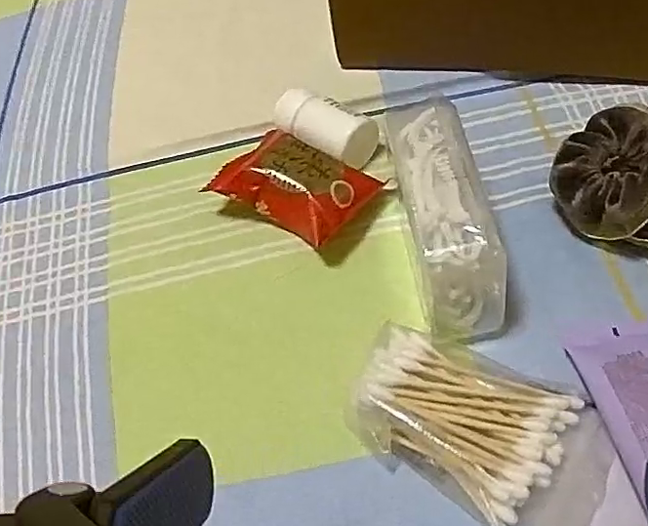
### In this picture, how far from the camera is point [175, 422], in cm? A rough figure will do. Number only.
28

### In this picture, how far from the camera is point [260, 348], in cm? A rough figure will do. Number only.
29

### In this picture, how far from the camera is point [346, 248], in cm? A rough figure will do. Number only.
31

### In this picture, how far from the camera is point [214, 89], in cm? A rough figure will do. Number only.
38

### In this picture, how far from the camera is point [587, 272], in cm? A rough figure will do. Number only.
29

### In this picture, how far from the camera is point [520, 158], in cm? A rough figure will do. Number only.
33

